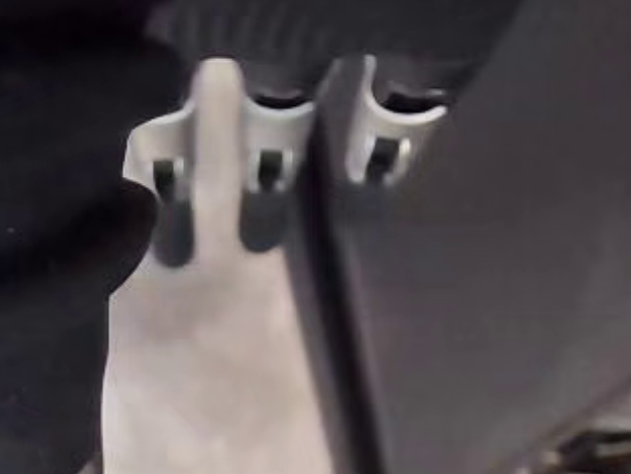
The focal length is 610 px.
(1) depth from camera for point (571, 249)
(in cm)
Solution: 41.2 cm
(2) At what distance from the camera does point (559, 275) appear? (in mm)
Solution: 411 mm
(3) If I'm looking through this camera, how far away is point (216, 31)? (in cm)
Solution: 6.9 cm
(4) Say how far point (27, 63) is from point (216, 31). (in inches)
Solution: 1.1 in
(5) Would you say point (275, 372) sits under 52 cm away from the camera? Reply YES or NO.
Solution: YES
